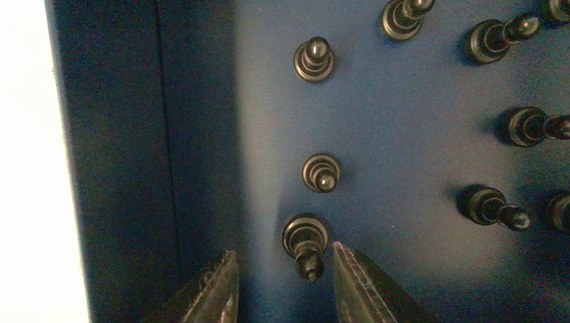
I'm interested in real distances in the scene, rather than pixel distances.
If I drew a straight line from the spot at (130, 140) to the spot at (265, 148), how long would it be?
About 5.0 cm.
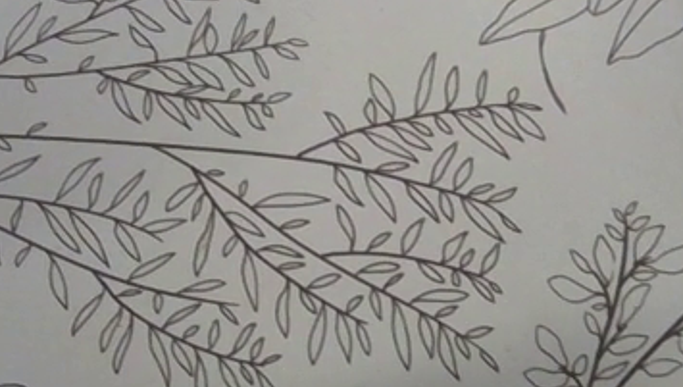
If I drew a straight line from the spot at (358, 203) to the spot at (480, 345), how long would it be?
About 2.4 cm.
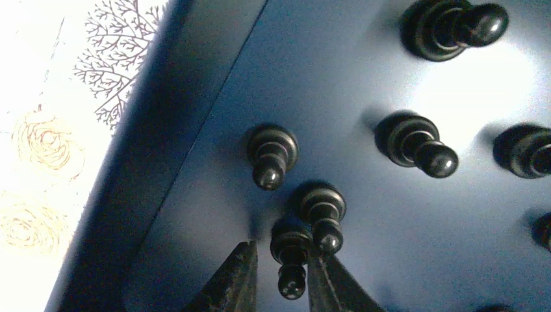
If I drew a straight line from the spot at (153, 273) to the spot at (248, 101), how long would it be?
About 7.9 cm.
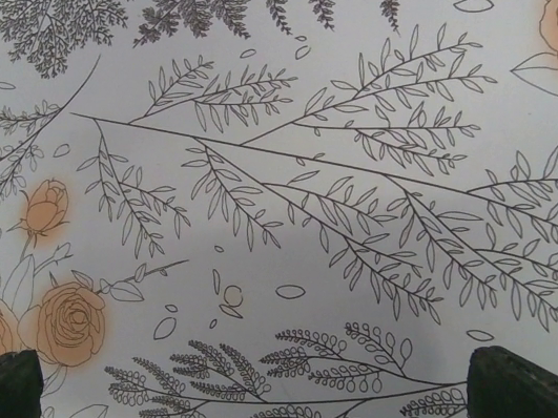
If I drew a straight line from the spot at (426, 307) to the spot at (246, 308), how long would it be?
About 4.7 cm.
